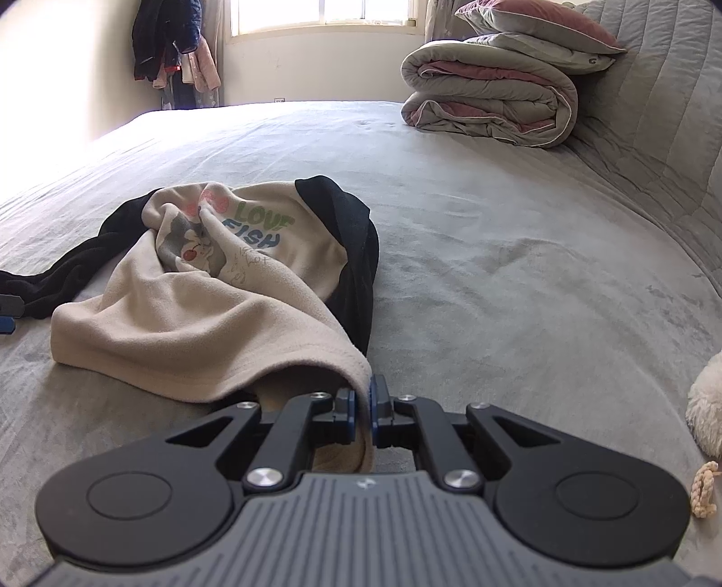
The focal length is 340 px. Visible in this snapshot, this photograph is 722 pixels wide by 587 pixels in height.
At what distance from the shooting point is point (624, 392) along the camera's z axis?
0.661 ft

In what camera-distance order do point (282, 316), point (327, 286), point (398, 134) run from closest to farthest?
point (282, 316) < point (327, 286) < point (398, 134)

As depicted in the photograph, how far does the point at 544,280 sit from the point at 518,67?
722 millimetres

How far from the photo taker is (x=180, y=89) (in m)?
1.900

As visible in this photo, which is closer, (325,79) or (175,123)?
(175,123)

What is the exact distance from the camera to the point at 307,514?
4.7cm

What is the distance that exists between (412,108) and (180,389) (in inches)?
36.51

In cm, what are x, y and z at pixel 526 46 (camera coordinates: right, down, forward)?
(42.7, -66.2, 61.1)

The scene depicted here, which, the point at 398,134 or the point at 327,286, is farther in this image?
the point at 398,134

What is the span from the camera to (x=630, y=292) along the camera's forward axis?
0.292 metres

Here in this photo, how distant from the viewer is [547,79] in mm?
656

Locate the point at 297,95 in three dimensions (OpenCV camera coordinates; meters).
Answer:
(-0.482, -1.496, 2.103)

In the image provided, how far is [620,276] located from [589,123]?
70.3 centimetres

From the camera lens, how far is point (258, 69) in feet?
6.512

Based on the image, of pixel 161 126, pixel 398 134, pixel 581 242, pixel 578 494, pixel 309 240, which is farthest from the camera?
pixel 161 126

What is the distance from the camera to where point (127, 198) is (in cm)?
47.8

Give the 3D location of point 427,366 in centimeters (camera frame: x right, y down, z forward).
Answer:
(4.6, 4.7, 23.2)

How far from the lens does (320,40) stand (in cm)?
183.3

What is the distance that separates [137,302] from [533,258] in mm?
387

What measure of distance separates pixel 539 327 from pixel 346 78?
236.7cm

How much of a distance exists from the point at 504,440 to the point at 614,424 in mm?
199

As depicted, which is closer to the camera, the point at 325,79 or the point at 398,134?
the point at 398,134

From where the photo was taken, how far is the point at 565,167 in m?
0.623
